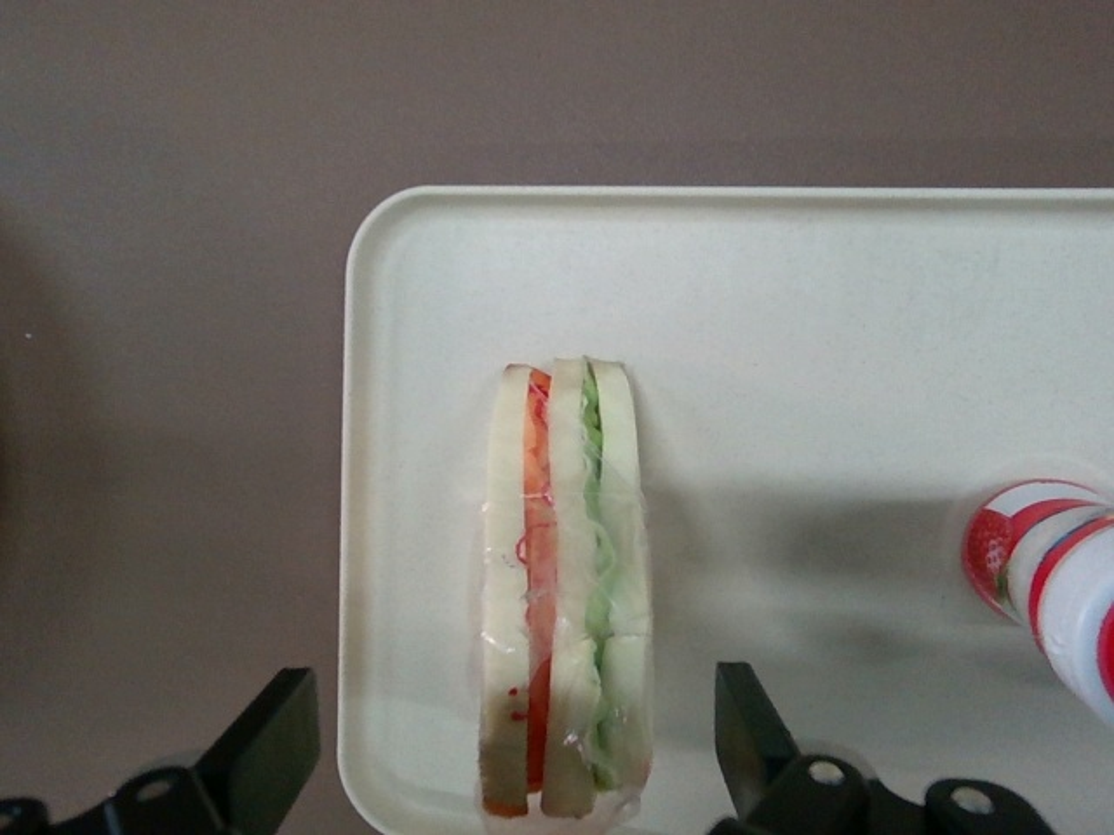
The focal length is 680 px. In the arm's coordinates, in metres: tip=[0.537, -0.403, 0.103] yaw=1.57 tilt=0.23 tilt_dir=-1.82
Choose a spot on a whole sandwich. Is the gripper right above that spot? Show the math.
Whole sandwich: pixel (564, 588)
Where the gripper would land: (527, 621)
Error right in the image ~ 0.008 m
Error up in the image ~ 0.006 m
Image right, in the arm's axes = (cos(yaw), sin(yaw)) = (cos(1.57), sin(1.57)) = (0.001, 1.000)
Image up, in the arm's axes = (-sin(yaw), cos(yaw)) = (-1.000, 0.001)
Move = error right * image right + error up * image up = 0.008 * (0.001, 1.000) + 0.006 * (-1.000, 0.001) = (-0.006, 0.008) m
Goal = tip + move = (0.537, -0.403) + (-0.006, 0.008) = (0.531, -0.395) m
Distance to move = sqrt((-0.006)**2 + 0.008**2) = 0.010 m
Lined up (within 0.02 m)? 0.010 < 0.02, so yes
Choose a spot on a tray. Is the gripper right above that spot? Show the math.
Tray: pixel (838, 331)
Where the gripper would land: (527, 621)
Error right in the image ~ 0.089 m
Error up in the image ~ 0.077 m
Image right, in the arm's axes = (cos(yaw), sin(yaw)) = (cos(1.57), sin(1.57)) = (0.001, 1.000)
Image up, in the arm's axes = (-sin(yaw), cos(yaw)) = (-1.000, 0.001)
Move = error right * image right + error up * image up = 0.089 * (0.001, 1.000) + 0.077 * (-1.000, 0.001) = (-0.077, 0.089) m
Goal = tip + move = (0.537, -0.403) + (-0.077, 0.089) = (0.460, -0.314) m
Distance to move = sqrt((-0.077)**2 + 0.089**2) = 0.118 m
Lined up (within 0.02 m)? 0.118 >= 0.02, so no
